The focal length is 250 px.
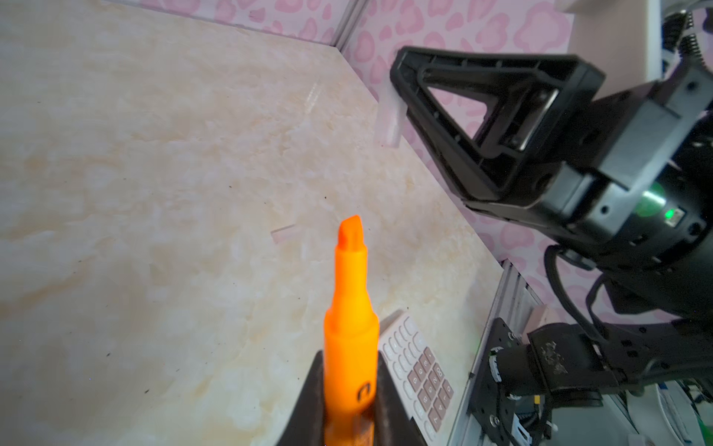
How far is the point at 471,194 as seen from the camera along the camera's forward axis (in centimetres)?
13.2

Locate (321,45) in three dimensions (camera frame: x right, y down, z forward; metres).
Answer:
(-0.068, -0.429, 0.648)

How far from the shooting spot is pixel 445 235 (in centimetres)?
53.4

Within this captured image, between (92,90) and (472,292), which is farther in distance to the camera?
(472,292)

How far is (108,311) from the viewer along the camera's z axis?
0.200 meters

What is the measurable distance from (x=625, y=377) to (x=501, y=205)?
1.083 ft

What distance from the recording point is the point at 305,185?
38.1cm

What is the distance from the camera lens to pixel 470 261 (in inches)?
21.08

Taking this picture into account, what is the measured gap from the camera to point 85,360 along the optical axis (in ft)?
0.592

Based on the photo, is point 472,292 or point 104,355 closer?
point 104,355

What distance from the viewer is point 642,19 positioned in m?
0.113

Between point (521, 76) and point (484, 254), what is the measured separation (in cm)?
55.0

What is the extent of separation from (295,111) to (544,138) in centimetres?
42.0

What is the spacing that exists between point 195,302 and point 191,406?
0.078 metres

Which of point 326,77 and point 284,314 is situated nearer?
point 284,314

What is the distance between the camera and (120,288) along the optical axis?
0.210 m

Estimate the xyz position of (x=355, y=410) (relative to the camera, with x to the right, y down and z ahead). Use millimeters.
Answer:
(2, 46, 65)

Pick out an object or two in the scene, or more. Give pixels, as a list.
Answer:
- clear cap (387,127)
